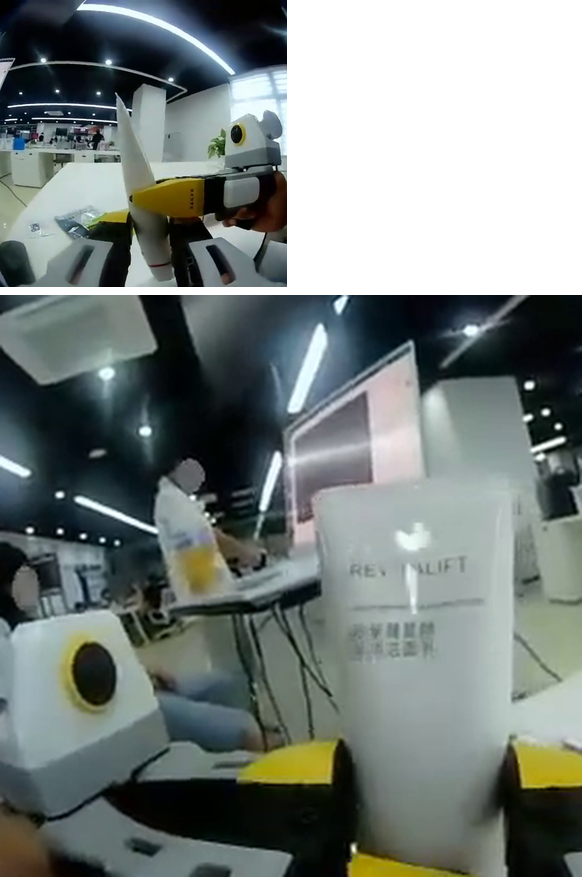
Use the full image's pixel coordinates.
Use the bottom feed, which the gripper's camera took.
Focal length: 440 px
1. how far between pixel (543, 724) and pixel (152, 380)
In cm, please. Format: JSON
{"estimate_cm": 388.4}
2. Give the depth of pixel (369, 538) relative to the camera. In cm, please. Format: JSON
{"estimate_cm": 9.1}
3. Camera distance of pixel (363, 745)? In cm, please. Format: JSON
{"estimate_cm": 9.9}
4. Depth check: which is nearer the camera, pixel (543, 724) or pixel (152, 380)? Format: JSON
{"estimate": "pixel (543, 724)"}
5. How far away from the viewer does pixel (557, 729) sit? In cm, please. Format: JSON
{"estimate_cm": 29.7}
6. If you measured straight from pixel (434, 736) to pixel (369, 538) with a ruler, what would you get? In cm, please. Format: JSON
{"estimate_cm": 4.6}
